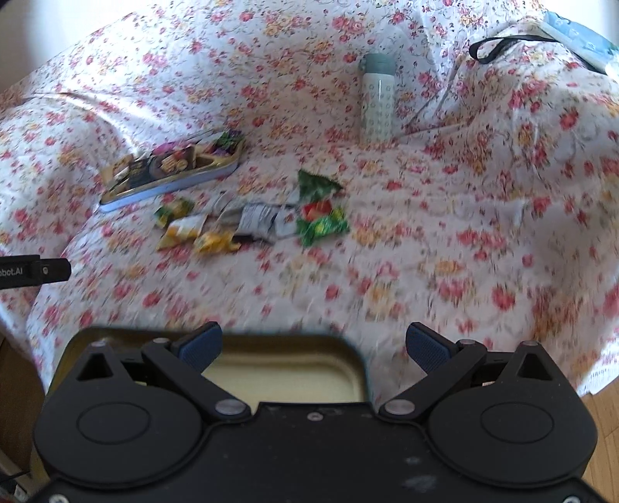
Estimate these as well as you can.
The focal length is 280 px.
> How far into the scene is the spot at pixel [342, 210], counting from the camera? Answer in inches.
14.0 inches
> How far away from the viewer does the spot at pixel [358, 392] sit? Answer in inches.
8.3 inches
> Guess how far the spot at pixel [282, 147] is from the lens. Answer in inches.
21.7 inches
